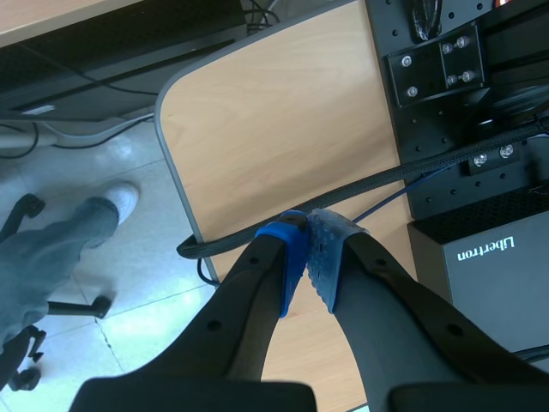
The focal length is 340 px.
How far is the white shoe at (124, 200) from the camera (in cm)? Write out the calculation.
True size ≈ 10.2 cm
Edges: (114, 184), (132, 212)
Size in pixels = √((132 - 114)² + (212 - 184)²) = 33 px
Distance = focal length × true size / size in pixels = 340 × 10.2 / 33 = 105.1 cm
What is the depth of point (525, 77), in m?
0.26
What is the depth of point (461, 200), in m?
0.38
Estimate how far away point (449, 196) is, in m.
0.38
